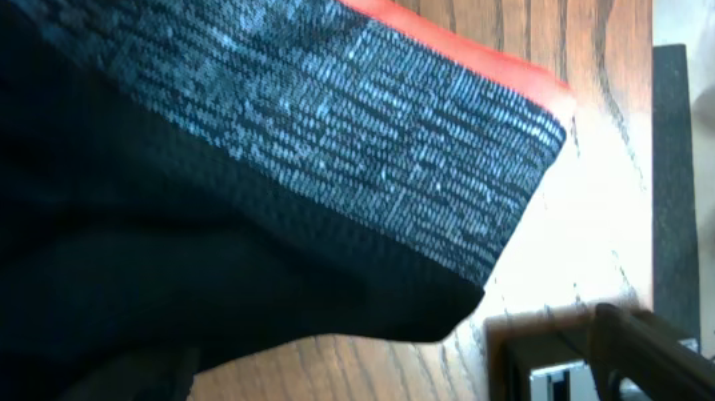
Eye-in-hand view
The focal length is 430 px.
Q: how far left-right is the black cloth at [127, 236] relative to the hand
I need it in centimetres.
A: left 5.0
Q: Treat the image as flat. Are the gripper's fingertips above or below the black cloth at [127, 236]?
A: Below.
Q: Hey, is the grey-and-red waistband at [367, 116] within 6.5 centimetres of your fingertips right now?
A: Yes.
